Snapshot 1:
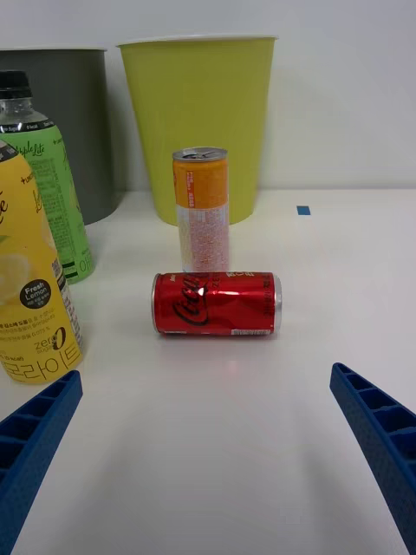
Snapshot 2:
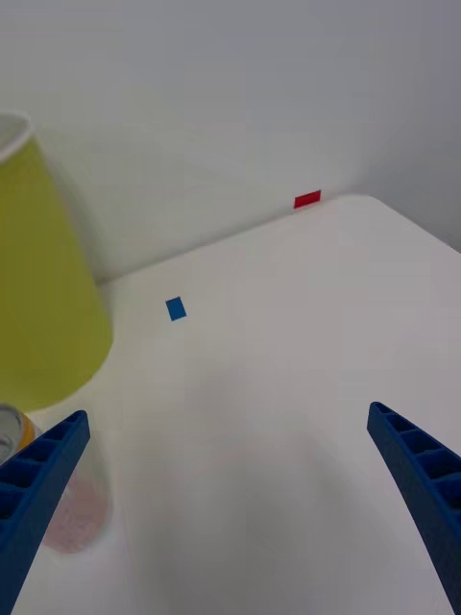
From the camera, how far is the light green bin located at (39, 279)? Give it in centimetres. 30.8cm.
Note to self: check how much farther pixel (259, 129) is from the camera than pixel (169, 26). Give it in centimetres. 10.2cm.
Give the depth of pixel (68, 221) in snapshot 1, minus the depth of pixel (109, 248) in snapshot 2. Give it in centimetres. -13.5cm.
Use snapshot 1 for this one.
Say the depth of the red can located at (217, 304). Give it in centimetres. 27.1cm.
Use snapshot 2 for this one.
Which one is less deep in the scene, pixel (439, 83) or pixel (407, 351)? Pixel (407, 351).
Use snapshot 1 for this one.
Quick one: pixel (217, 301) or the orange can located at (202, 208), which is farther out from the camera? The orange can located at (202, 208).
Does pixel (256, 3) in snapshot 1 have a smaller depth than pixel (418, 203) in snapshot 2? Yes.
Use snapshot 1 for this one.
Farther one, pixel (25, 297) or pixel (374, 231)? Pixel (374, 231).
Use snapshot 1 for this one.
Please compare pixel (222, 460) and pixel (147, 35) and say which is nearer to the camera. Pixel (222, 460).
